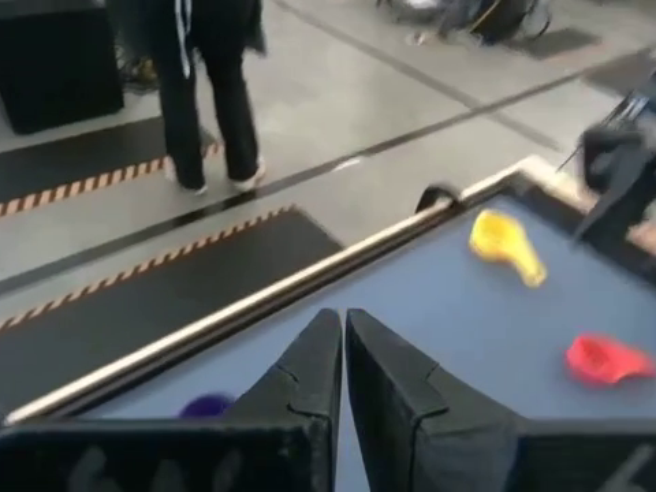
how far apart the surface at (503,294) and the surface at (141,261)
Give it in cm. 150.1 cm
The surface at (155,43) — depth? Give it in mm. 1518 mm
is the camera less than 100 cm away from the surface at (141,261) no
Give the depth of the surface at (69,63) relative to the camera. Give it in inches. 87.2 in
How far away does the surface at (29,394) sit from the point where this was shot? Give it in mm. 1260 mm
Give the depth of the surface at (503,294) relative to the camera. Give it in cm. 66.3 cm
